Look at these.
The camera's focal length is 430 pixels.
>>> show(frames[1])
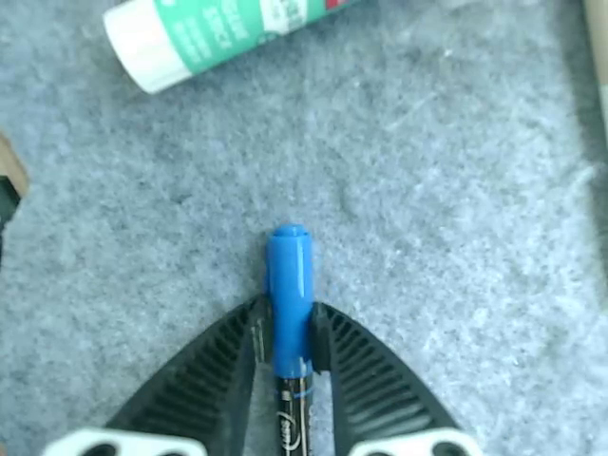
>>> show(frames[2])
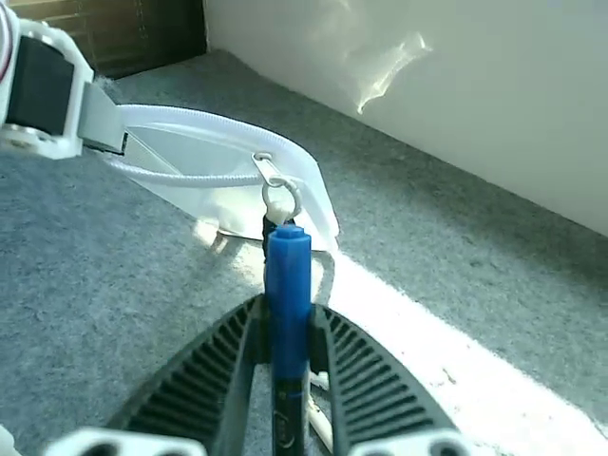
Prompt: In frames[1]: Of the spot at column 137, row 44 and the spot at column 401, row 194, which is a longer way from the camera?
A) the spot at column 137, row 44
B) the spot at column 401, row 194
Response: B) the spot at column 401, row 194

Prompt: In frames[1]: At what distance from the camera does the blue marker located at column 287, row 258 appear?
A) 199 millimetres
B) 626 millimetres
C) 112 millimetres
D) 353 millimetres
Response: C) 112 millimetres

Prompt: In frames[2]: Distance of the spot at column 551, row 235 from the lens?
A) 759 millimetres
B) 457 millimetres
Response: B) 457 millimetres

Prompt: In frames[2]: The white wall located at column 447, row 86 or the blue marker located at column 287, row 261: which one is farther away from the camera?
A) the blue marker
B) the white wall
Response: B) the white wall

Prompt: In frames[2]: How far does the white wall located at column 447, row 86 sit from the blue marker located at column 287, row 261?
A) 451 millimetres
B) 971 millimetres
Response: A) 451 millimetres

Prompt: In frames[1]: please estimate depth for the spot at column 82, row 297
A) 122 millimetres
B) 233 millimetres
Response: A) 122 millimetres

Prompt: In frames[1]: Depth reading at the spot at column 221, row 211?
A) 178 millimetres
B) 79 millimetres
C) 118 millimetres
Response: C) 118 millimetres

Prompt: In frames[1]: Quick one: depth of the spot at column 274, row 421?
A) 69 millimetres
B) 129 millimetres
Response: B) 129 millimetres

